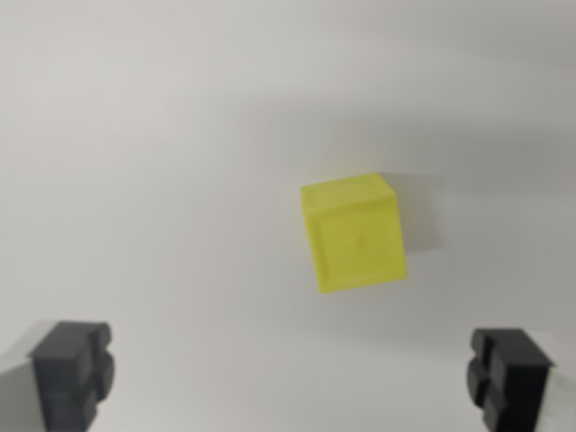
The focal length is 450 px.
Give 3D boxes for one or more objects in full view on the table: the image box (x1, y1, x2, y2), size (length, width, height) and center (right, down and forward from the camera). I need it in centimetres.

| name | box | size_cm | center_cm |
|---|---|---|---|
| yellow cube | [301, 174, 407, 292] | [5.9, 5.4, 5.0] | [4.1, 0.7, 29.1] |

